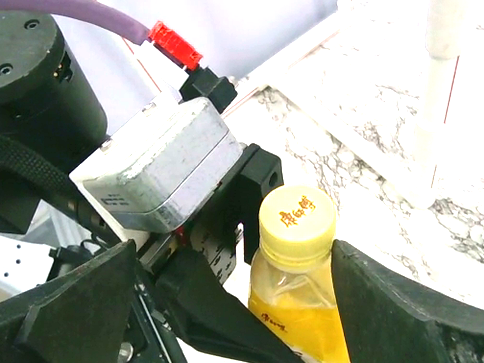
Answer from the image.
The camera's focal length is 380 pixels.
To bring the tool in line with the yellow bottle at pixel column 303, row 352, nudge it right.
